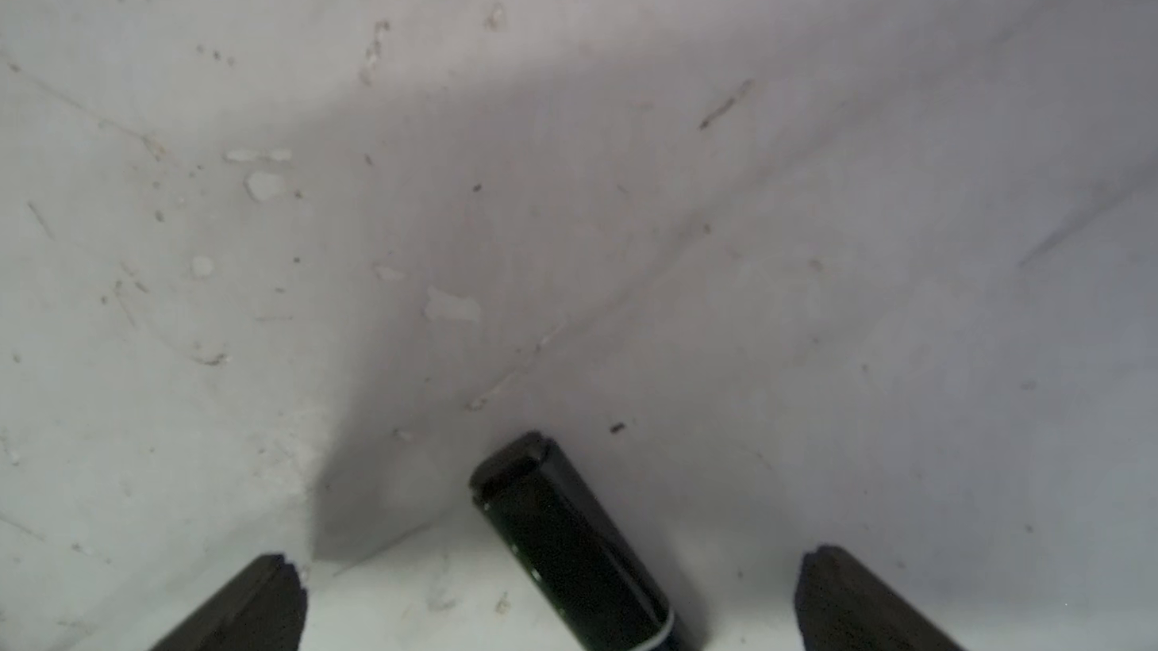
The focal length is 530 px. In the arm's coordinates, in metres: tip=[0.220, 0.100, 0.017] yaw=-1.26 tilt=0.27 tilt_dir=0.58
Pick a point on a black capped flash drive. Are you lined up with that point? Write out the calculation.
Black capped flash drive: at (591, 576)
Going straight down, the gripper lands at: (547, 581)
Gap right in the image ≈ 0.008 m
Gap up in the image ≈ 0.003 m
Image right, in the arm's axes = (cos(yaw), sin(yaw)) = (cos(-1.26), sin(-1.26)) = (0.306, -0.952)
Image up, in the arm's axes = (-sin(yaw), cos(yaw)) = (0.952, 0.306)
Move = gap right × image right + gap up × image up = 0.008 × (0.306, -0.952) + 0.003 × (0.952, 0.306) = (0.005, -0.007) m
Goal = tip + move = (0.220, 0.100) + (0.005, -0.007) = (0.225, 0.093) m
Length of the move = √(0.005² + (-0.007)²) = 0.009 m
Lined up (within 0.02 m)? 0.009 < 0.02, so yes
